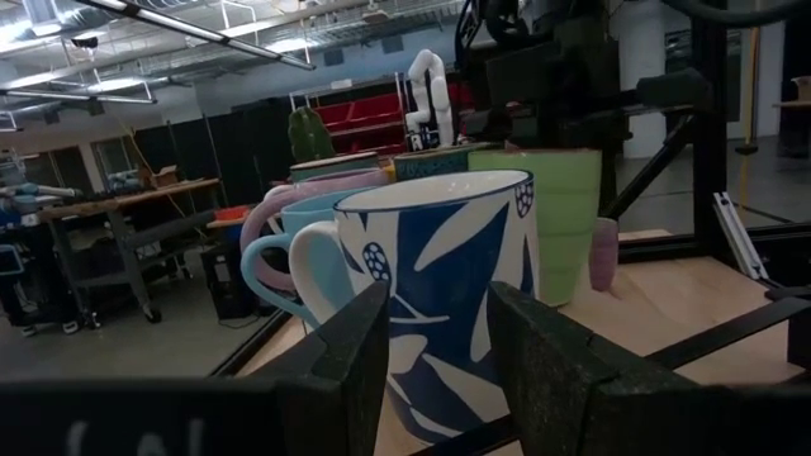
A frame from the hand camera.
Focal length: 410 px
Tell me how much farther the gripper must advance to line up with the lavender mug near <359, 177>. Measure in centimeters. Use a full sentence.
The forward distance from the fingertips along the gripper's axis to the lavender mug near <359, 177> is 22.8 cm.
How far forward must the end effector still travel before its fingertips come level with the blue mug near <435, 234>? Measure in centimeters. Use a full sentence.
The approach depth from the fingertips to the blue mug near <435, 234> is about 3.4 cm.
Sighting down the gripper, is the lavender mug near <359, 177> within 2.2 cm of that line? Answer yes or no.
No.
